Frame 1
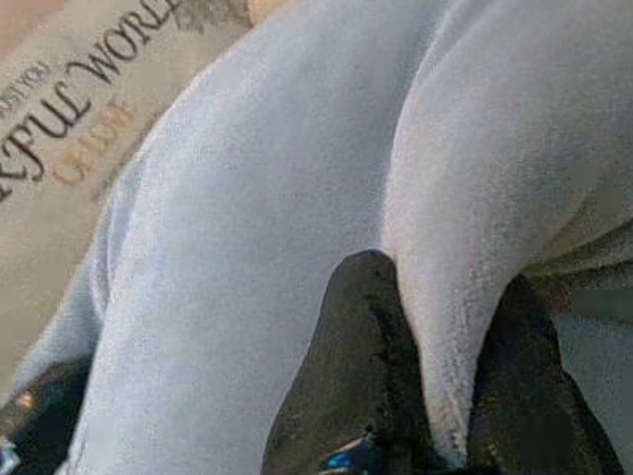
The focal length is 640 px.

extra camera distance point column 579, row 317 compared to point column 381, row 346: 0.035 m.
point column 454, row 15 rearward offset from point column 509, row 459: 0.054 m.
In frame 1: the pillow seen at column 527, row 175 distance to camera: 0.073 m.
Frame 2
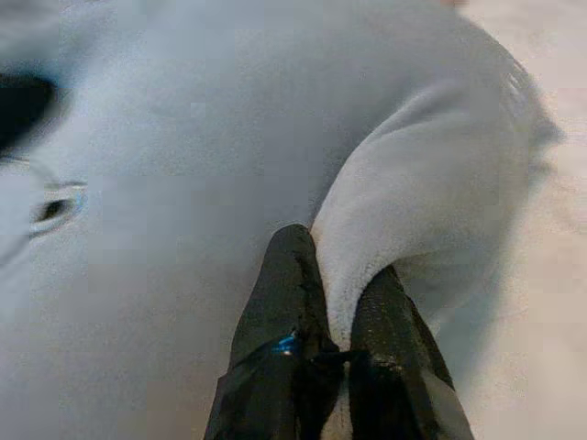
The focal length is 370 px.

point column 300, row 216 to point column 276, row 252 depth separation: 0.025 m.
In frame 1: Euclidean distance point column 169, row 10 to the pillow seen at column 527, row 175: 1.043 m.
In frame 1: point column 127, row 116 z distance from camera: 0.923 m.
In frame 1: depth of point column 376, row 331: 0.067 m.
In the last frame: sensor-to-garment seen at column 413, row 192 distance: 0.089 m.
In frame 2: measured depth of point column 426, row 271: 0.095 m.
